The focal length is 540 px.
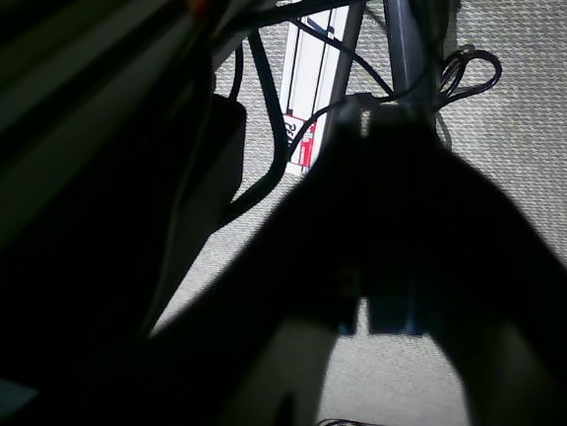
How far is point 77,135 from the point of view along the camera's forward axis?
0.648 ft

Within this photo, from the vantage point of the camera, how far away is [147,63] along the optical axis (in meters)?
0.225

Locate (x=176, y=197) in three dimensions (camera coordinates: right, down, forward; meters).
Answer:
(-0.039, -0.006, 0.217)

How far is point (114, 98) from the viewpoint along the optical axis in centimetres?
21.1

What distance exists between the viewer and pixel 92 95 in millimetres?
198

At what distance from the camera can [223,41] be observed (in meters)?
0.278

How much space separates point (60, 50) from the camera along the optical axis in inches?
7.10

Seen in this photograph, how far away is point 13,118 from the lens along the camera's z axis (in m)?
0.170

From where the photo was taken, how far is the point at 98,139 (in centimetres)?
20.8

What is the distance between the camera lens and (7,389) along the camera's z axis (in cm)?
17.3
